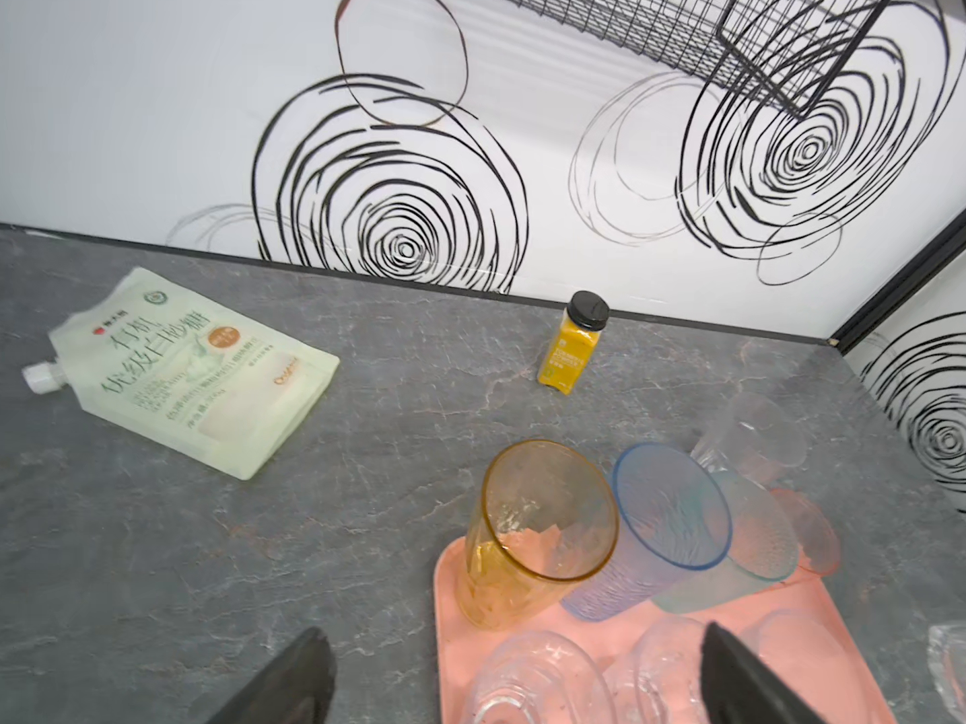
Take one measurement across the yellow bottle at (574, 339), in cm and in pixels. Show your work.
Actual span ≈ 10.7 cm
Opposite edges: (552, 386), (596, 294)
Apparent span = √((596 − 552)² + (386 − 294)²) = 102 px
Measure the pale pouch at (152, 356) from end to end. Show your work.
Actual span ≈ 21.1 cm
Opposite edges: (68, 318), (298, 424)
Apparent span = √((298 − 68)² + (424 − 318)²) = 253 px
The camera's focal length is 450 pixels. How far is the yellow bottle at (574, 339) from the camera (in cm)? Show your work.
Distance from the camera = focal length × actual span ÷ apparent span = 450 × 10.7 ÷ 102 = 47.2 cm
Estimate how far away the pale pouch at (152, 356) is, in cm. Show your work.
Distance from the camera = focal length × actual span ÷ apparent span = 450 × 21.1 ÷ 253 = 37.5 cm
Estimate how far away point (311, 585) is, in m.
0.328
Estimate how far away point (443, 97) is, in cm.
45.6
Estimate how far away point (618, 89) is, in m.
0.473
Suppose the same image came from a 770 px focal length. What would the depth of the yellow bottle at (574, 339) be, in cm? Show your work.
Distance from the camera = focal length × actual span ÷ apparent span = 770 × 10.7 ÷ 102 = 80.8 cm
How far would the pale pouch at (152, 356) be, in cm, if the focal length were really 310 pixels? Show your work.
Distance from the camera = focal length × actual span ÷ apparent span = 310 × 21.1 ÷ 253 = 25.9 cm
